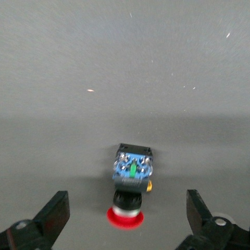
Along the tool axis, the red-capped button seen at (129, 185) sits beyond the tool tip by 24 mm.
